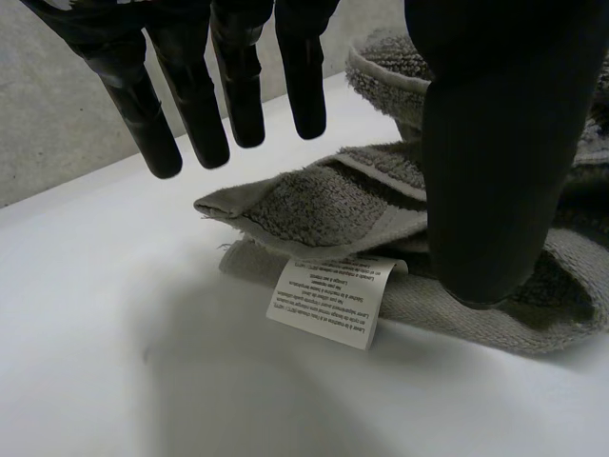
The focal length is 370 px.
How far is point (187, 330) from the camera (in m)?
0.16
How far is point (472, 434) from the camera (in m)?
0.09
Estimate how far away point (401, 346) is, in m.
0.12
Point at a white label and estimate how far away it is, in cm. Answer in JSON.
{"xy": [328, 299], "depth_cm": 13.8}
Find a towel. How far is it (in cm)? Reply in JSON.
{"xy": [349, 189], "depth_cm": 16.3}
